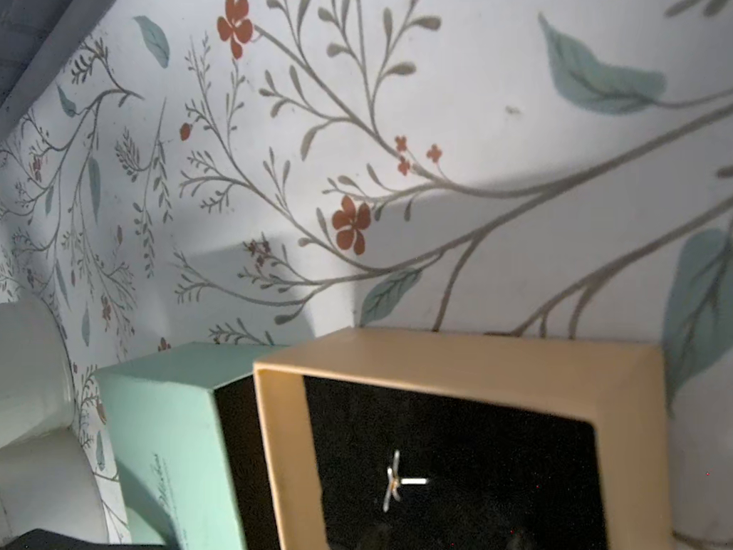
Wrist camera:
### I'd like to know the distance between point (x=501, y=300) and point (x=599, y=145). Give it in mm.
37 mm.

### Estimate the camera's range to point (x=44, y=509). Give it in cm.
34.4 cm.

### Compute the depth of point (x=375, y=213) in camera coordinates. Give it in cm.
13.0 cm.

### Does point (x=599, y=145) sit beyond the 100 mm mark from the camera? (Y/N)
N.

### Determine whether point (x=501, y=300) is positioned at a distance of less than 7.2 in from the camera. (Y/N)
Y.

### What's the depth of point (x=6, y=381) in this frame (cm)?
34.2 cm.

